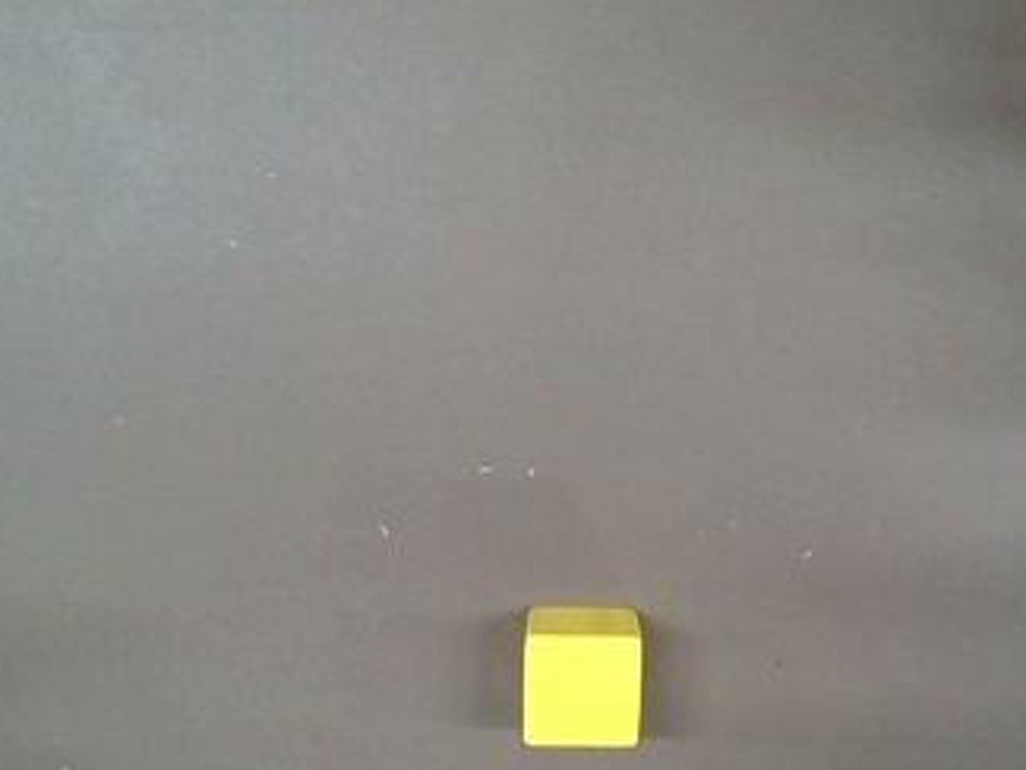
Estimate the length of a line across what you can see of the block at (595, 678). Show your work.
Physical size ≈ 5.1 cm
Opposite edges: (522, 678), (642, 678)
Size in pixels = 642 - 522 = 120 px
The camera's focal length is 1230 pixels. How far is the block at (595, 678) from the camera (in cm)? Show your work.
Depth = focal length * physical size / size in pixels = 1230 * 5.1 / 120 = 52.3 cm
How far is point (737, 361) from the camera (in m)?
0.546
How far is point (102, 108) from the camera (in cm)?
52.8
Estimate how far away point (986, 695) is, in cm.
57.2
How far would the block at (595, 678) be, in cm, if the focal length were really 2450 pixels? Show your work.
Depth = focal length * physical size / size in pixels = 2450 * 5.1 / 120 = 104.1 cm
